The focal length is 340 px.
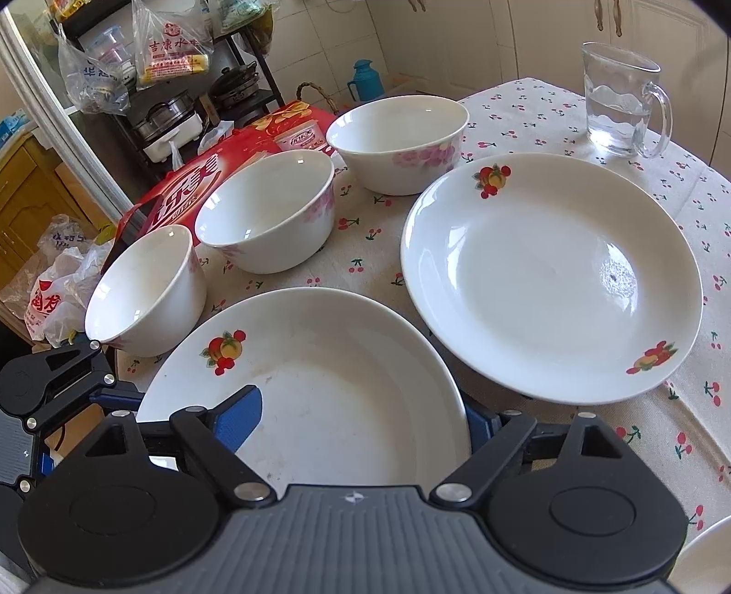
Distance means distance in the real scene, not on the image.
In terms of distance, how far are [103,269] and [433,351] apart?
502 millimetres

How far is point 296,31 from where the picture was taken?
123.4cm

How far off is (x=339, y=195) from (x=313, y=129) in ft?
0.80

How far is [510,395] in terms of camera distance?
0.502ft

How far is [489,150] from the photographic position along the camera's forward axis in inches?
10.94

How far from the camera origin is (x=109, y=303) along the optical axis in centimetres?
22.6

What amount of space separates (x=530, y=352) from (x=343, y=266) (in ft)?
0.44

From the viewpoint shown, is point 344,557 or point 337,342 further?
point 337,342

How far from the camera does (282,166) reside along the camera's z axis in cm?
25.9

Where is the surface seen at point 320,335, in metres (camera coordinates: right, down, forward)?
(-0.021, 0.018, 0.160)

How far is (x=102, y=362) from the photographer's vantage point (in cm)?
16.8

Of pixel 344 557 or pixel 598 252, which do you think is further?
pixel 598 252

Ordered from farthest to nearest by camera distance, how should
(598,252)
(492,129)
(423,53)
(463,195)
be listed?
1. (423,53)
2. (492,129)
3. (463,195)
4. (598,252)

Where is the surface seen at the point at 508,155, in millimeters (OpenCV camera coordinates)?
(103, -103, 217)

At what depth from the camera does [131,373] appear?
226 millimetres

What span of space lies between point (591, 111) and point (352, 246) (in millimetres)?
265

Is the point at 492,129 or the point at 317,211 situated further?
the point at 492,129

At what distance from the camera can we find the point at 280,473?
0.14 m

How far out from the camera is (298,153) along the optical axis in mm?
252

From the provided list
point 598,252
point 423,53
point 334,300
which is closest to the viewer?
point 334,300

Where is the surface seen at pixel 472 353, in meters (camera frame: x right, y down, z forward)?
(0.044, 0.023, 0.135)

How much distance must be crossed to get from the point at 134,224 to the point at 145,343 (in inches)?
15.79

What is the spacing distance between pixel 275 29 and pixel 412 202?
1.56 m
